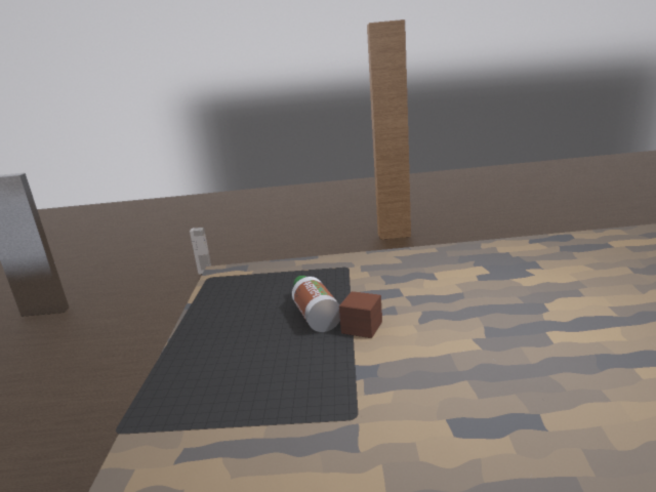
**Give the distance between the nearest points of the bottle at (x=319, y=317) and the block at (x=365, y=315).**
approx. 0.5 cm

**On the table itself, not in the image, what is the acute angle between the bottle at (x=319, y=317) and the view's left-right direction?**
approx. 71 degrees

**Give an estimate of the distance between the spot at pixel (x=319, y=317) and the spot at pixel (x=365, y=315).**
approx. 7.6 cm

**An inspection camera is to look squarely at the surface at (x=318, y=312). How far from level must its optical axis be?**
approx. 0 degrees

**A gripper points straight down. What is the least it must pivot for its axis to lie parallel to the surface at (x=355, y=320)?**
approx. 0 degrees

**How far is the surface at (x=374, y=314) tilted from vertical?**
approx. 0 degrees

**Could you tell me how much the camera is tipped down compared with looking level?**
approx. 21 degrees

